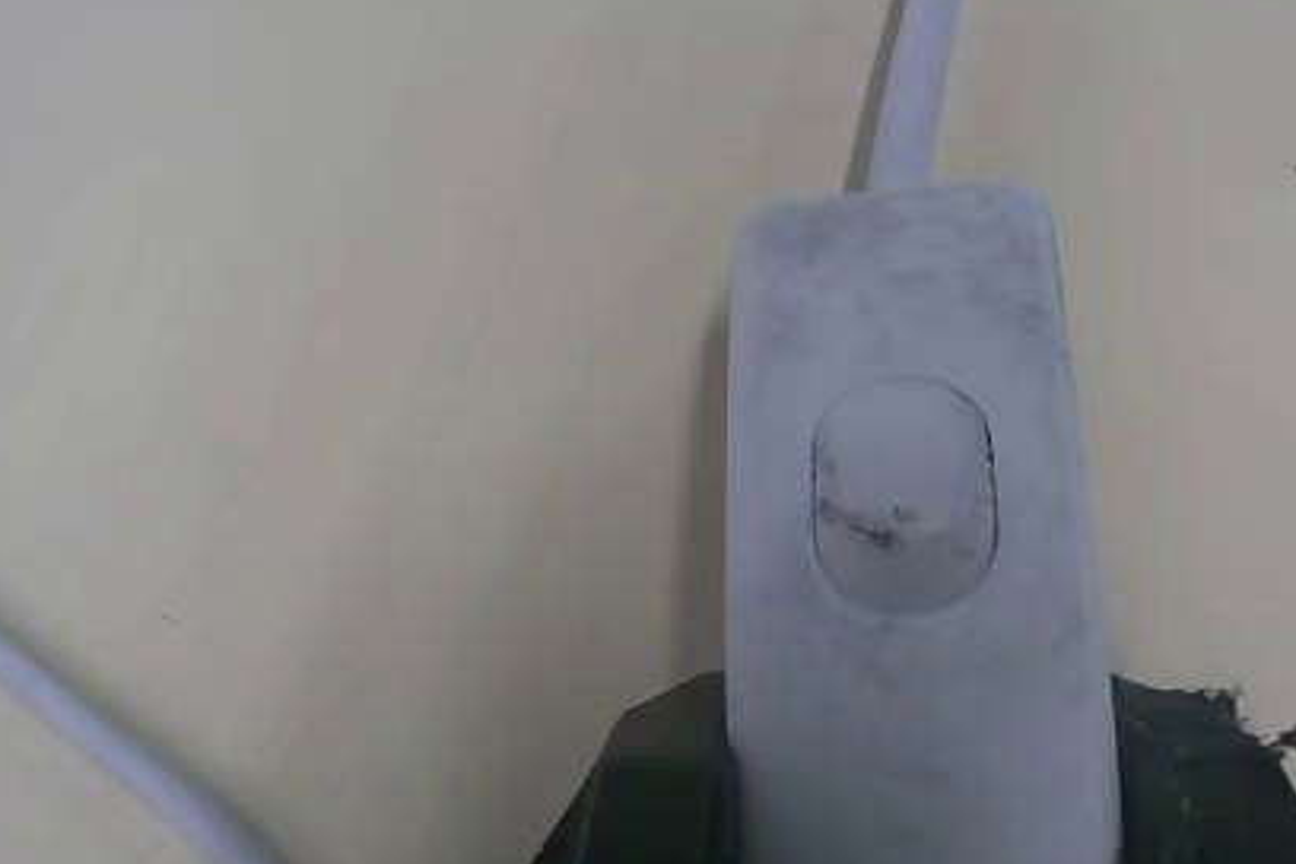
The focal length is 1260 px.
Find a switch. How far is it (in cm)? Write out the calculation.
Position in the image: (913, 605)
Edge pixels: (814, 495), (995, 495)
Apparent size = 995 - 814 = 181 px
Physical size: about 1.2 cm
Distance = focal length * physical size / apparent size = 1260 * 1.2 / 181 = 8.4 cm
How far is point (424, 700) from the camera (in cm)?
10.7
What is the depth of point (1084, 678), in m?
0.076
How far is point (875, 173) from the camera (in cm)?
11.6
